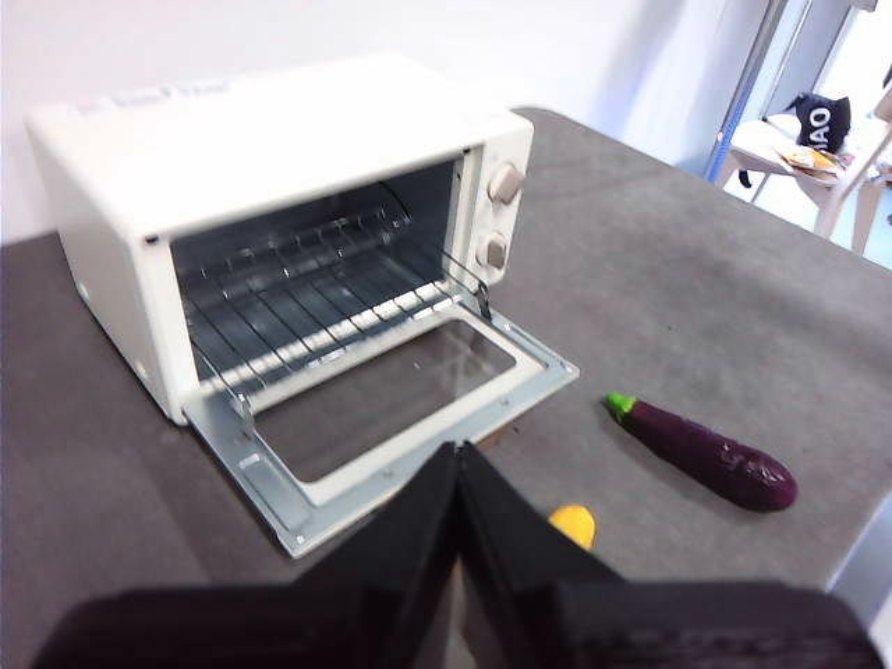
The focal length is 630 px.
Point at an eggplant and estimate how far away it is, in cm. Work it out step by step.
Pixel: (739, 473)
Edge pixels: (688, 472), (709, 430)
Size in pixels = √((709 - 688)² + (472 - 430)²) = 47 px
Actual size ≈ 4.0 cm
Depth = focal length · actual size / size in pixels = 630 · 4.0 / 47 = 53.6 cm
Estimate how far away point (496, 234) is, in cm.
62.9
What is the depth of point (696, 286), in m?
0.77
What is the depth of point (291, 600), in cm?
5.6
